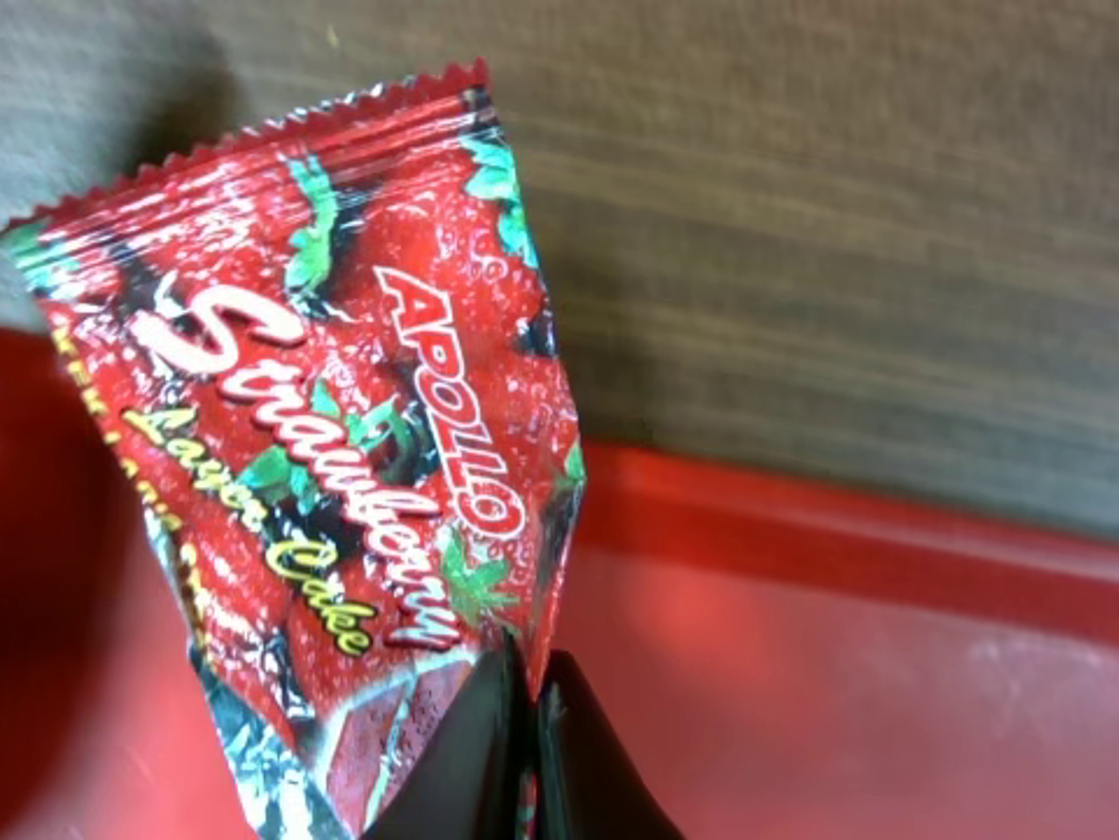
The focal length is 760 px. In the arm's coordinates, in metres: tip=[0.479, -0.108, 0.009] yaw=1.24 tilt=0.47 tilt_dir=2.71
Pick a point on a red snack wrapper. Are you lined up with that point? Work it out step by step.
Red snack wrapper: at (334, 400)
Where the gripper would land: (521, 655)
Offset right in the picture: about -0.023 m
Offset up in the picture: about 0.036 m
Picture right, in the arm's axes = (cos(yaw), sin(yaw)) = (cos(1.24), sin(1.24)) = (0.325, 0.946)
Picture up, in the arm's axes = (-sin(yaw), cos(yaw)) = (-0.946, 0.325)
Move = offset right * picture right + offset up * picture up = -0.023 * (0.325, 0.946) + 0.036 * (-0.946, 0.325) = (-0.042, -0.010) m
Target = tip + move = (0.479, -0.108) + (-0.042, -0.010) = (0.437, -0.118) m
Distance to move = sqrt((-0.042)^2 + (-0.010)^2) = 0.043 m
Lined up (within 0.02 m)? 0.043 >= 0.02, so no
